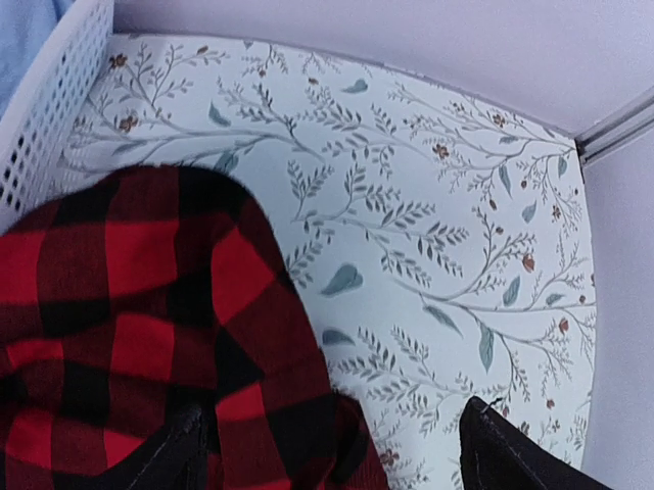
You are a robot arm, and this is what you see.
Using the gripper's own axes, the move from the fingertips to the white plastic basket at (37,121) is 17.5 cm to the left, 9.0 cm up and 10.4 cm forward.
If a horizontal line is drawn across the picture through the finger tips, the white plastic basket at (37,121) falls above it.
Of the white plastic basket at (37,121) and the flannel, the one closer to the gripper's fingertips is the flannel.
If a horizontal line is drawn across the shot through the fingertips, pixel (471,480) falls below it.
